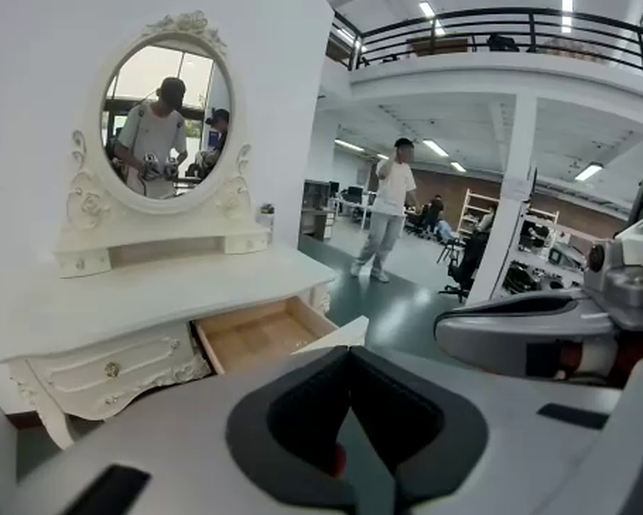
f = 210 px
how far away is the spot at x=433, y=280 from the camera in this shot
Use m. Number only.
3.20
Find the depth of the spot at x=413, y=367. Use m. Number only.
0.08
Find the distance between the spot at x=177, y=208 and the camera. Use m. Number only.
0.69
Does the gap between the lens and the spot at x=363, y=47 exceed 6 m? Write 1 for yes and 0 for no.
0
